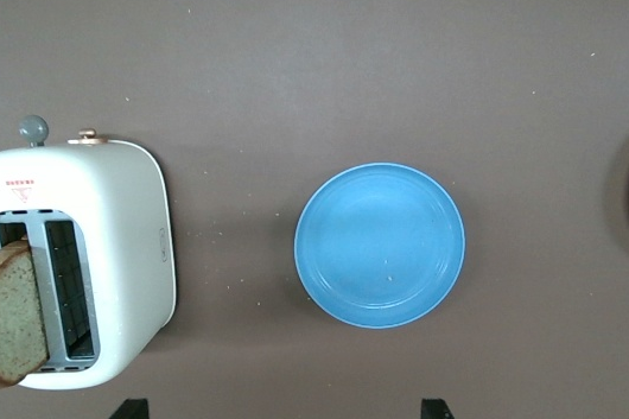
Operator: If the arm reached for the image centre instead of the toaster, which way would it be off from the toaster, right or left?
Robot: right
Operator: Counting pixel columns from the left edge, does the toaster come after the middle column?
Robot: no
